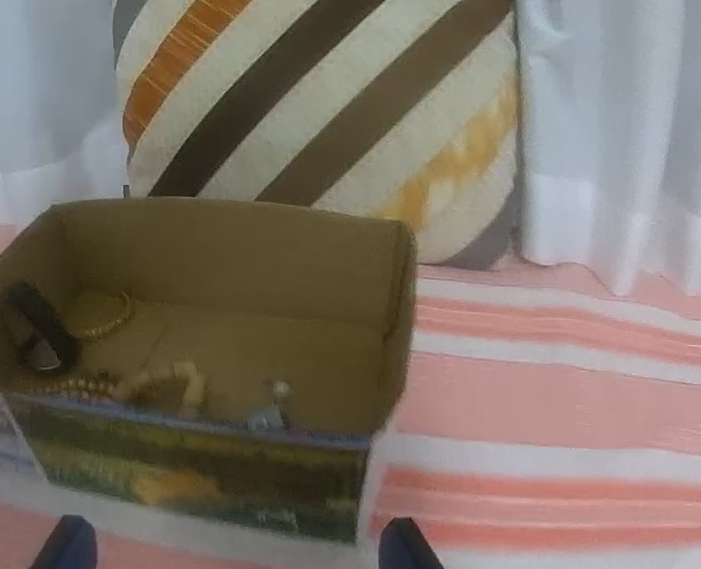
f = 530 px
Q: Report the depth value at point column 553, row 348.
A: 40.7 cm.
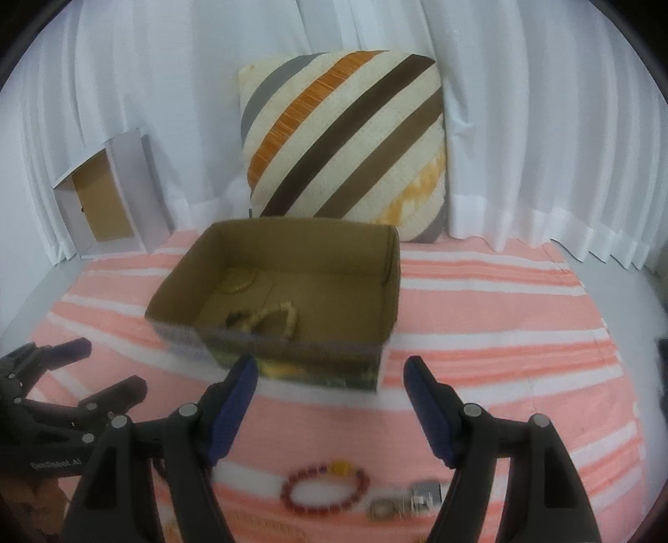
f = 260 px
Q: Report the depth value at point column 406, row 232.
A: 43.7 cm.
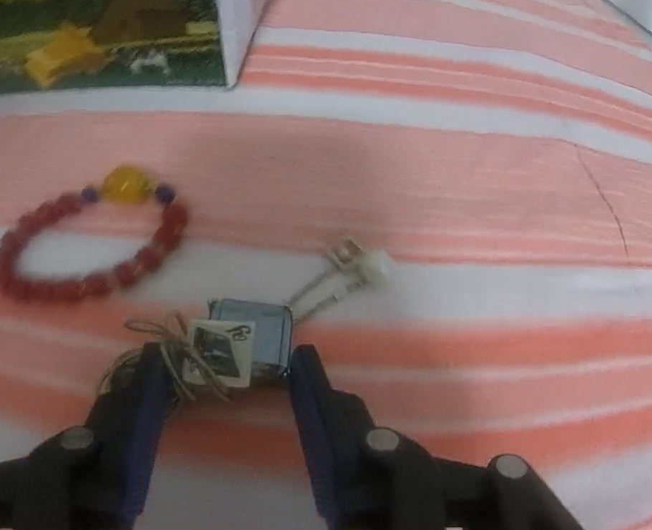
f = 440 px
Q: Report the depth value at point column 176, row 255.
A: 14.8 cm.
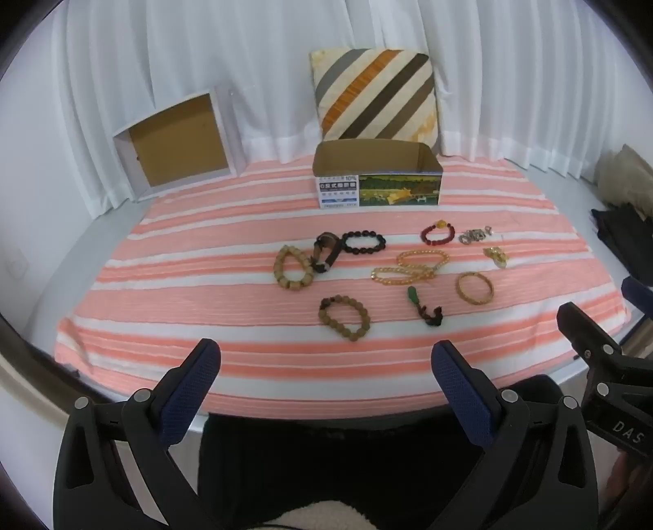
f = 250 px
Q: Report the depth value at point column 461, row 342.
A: 28.5 cm.
